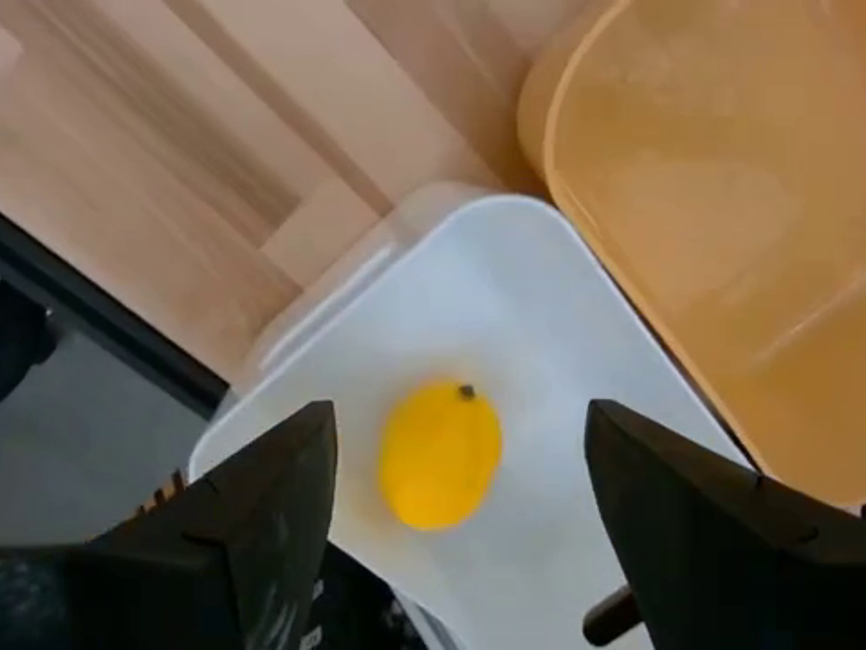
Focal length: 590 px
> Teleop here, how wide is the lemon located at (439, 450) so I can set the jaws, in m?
0.052
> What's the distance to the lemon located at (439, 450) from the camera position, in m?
0.236
